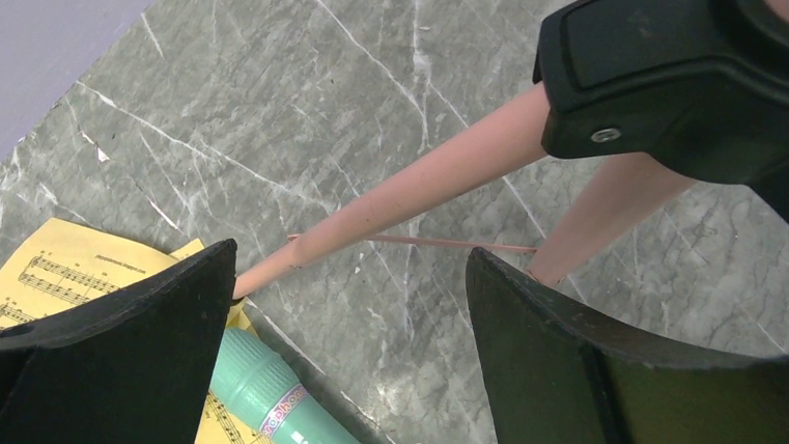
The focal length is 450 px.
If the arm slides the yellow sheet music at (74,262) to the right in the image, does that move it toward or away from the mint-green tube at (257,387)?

toward

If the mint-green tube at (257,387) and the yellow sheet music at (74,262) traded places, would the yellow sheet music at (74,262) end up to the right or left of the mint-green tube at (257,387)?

right

